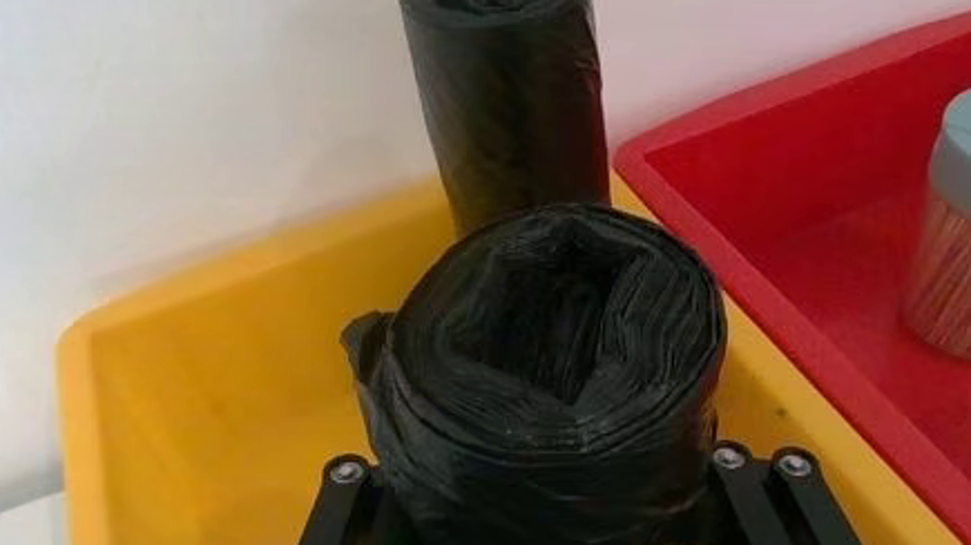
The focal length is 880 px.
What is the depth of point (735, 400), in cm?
23.0
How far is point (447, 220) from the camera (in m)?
0.295
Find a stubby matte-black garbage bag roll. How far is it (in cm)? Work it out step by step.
Pixel: (496, 1)
Edge pixels: (421, 92), (598, 54)
Apparent span = √((598 - 421)² + (92 - 54)²) = 181 px
Real span ≈ 4.0 cm
Distance from the camera = focal length · real span / apparent span = 880 · 4.0 / 181 = 19.4 cm
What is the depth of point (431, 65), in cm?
18.8
